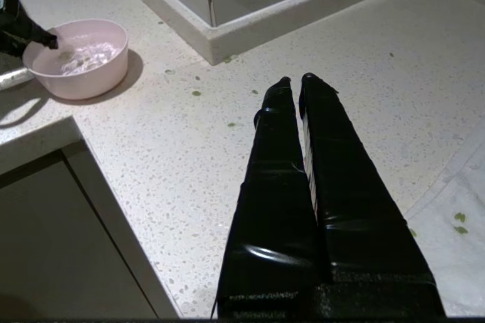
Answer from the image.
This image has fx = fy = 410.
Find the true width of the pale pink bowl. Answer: 118 mm
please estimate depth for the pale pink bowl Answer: 455 mm
